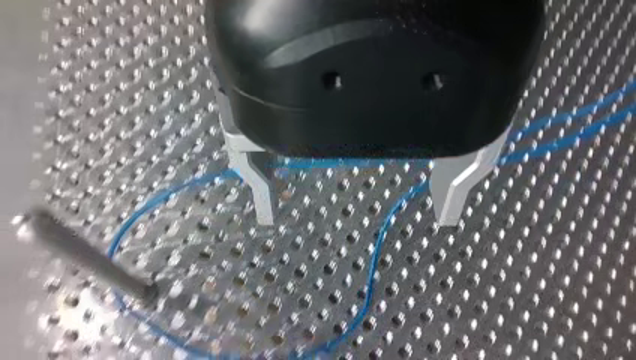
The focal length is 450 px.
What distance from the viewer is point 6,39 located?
33.0 centimetres

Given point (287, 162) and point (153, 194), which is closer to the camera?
point (153, 194)

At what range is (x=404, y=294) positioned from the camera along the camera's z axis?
30.9 centimetres

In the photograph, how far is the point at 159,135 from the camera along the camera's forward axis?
12.70 inches

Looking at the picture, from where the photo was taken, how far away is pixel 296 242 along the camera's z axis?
0.313 metres

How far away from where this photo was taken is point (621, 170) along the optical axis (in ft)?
1.224

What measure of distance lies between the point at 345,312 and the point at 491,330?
0.331 ft

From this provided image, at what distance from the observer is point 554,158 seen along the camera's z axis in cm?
36.7

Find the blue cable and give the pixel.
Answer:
[381,233]

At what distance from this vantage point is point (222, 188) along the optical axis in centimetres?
31.6

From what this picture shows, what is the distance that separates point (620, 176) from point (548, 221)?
0.083 meters

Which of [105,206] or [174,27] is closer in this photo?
[105,206]

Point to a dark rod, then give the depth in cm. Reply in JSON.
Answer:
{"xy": [93, 255], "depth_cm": 18.4}

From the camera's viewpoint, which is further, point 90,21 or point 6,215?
point 90,21

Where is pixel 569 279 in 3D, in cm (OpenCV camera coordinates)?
(17.8, 6.2, 33.2)

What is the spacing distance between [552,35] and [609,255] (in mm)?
203

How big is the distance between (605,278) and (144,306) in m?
0.323

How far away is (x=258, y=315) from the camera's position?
291mm

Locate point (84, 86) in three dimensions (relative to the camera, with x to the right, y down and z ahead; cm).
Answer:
(-17.0, -7.7, 32.7)
